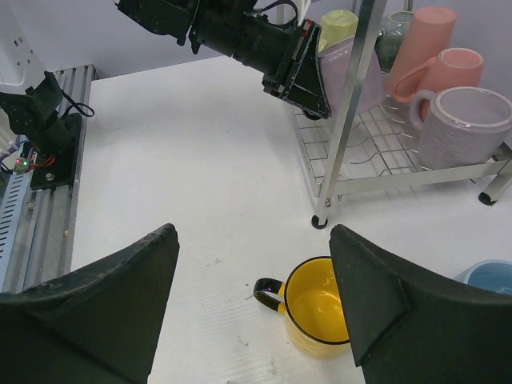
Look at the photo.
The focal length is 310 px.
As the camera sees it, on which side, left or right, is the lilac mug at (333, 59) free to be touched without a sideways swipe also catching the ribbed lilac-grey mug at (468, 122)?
left

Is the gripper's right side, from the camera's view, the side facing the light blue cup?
yes

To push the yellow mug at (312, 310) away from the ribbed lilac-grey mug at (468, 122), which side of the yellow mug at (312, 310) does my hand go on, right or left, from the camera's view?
right

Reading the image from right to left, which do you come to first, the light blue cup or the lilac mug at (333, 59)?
the light blue cup

